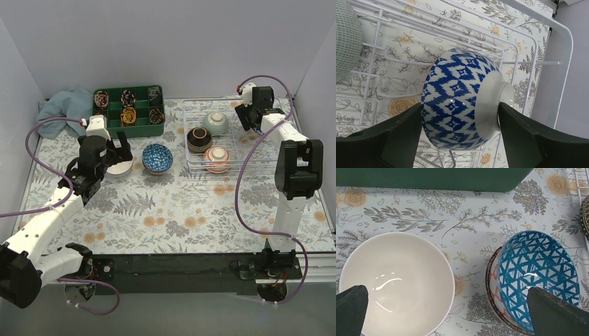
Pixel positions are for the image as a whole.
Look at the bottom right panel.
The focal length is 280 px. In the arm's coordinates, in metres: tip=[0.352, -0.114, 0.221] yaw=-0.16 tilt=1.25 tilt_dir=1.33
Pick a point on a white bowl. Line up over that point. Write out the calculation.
White bowl: pixel (397, 287)
Where the gripper would land: (414, 327)
Error right in the picture ~ -0.018 m
Error up in the picture ~ 0.052 m
Picture right, in the arm's axes = (cos(yaw), sin(yaw)) = (cos(-0.16), sin(-0.16)) = (0.987, -0.159)
Picture up, in the arm's axes = (-sin(yaw), cos(yaw)) = (0.159, 0.987)
Move = error right * picture right + error up * picture up = -0.018 * (0.987, -0.159) + 0.052 * (0.159, 0.987) = (-0.009, 0.054) m
New position = tip + move = (0.352, -0.114) + (-0.009, 0.054) = (0.343, -0.060) m
Length of the move = sqrt((-0.009)**2 + 0.054**2) = 0.055 m
Lined up before the move (within 0.02 m)? 0.055 >= 0.02, so no
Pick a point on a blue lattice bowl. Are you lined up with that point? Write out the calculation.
Blue lattice bowl: pixel (538, 280)
Where the gripper would land: (414, 327)
Error right in the picture ~ 0.156 m
Error up in the picture ~ 0.066 m
Picture right, in the arm's axes = (cos(yaw), sin(yaw)) = (cos(-0.16), sin(-0.16)) = (0.987, -0.159)
Picture up, in the arm's axes = (-sin(yaw), cos(yaw)) = (0.159, 0.987)
Move = error right * picture right + error up * picture up = 0.156 * (0.987, -0.159) + 0.066 * (0.159, 0.987) = (0.164, 0.040) m
New position = tip + move = (0.352, -0.114) + (0.164, 0.040) = (0.516, -0.074) m
Length of the move = sqrt(0.164**2 + 0.040**2) = 0.169 m
Lined up (within 0.02 m)? 0.169 >= 0.02, so no
